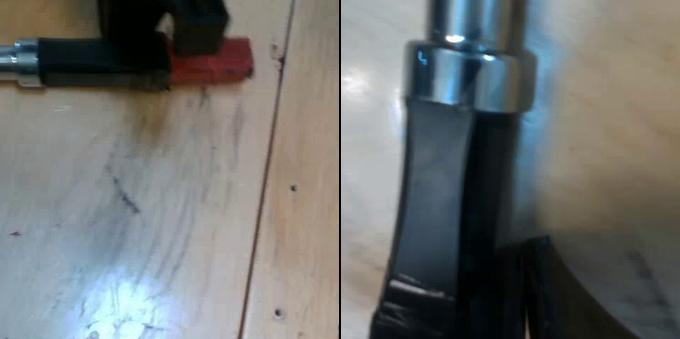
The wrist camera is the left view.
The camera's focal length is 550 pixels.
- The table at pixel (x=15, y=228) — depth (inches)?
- 11.0 inches
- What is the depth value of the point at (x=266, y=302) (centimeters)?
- 28.7 centimeters
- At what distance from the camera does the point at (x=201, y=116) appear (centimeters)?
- 32.2 centimeters
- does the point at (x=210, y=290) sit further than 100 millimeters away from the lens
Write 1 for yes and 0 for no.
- 1
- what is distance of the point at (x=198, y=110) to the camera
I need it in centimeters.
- 32.2 centimeters
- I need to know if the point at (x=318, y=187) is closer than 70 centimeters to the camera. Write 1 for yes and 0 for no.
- 1
